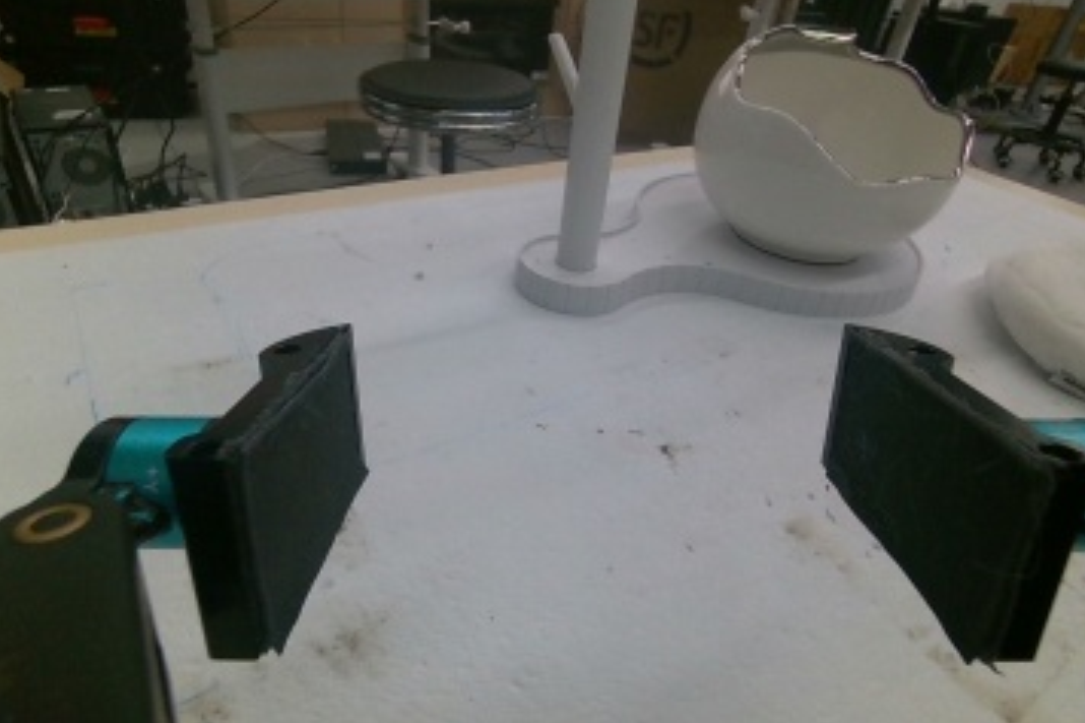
**In comparison to the eggshell-shaped bowl at (x=803, y=132), how is the black stool at (x=440, y=96) placed relative to the camera: farther or closer?**
Farther.

**Does the eggshell-shaped bowl at (x=803, y=132) measure more than 0.06 metres in width?**
Yes.

**Relative to the black stool at (x=440, y=96), is the white post at (x=595, y=41) farther from or closer to the camera?**
Closer.

